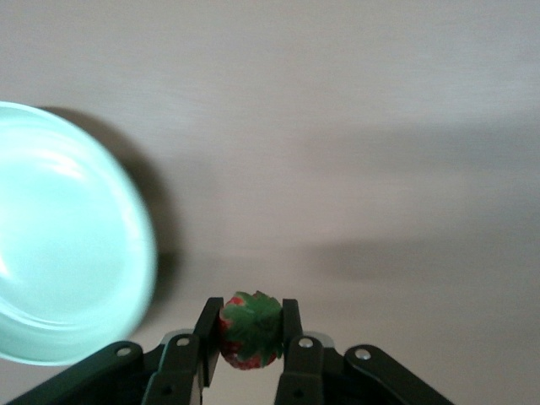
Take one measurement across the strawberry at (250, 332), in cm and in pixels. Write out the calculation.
Real size ≈ 3.0 cm
Opposite edges: (250, 294), (250, 369)
Apparent size = 369 − 294 = 75 px
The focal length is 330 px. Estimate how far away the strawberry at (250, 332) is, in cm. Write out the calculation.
Distance from the camera = focal length × real size / apparent size = 330 × 3.0 / 75 = 13.2 cm
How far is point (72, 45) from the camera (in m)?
0.231
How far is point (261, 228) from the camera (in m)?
0.246
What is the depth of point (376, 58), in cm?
21.5
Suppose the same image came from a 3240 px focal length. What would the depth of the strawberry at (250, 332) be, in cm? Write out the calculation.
Distance from the camera = focal length × real size / apparent size = 3240 × 3.0 / 75 = 129.6 cm
